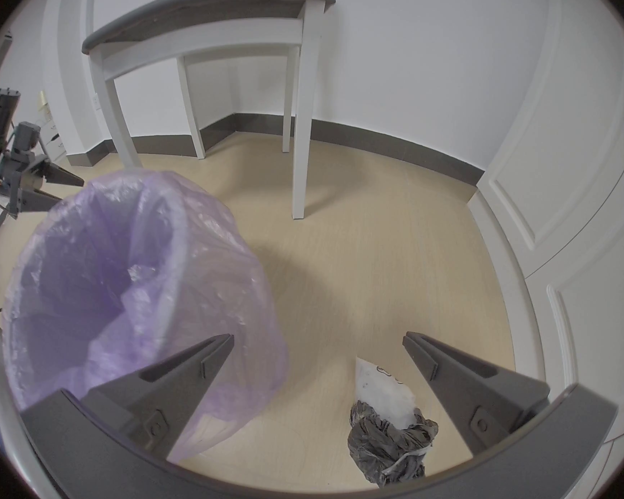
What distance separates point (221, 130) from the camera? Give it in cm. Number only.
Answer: 67.7
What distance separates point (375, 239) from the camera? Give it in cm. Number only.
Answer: 43.1
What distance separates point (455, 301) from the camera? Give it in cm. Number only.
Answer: 34.1
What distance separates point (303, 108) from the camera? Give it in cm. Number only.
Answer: 25.2
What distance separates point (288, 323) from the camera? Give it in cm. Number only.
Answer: 30.1
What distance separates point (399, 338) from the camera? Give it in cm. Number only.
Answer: 29.5
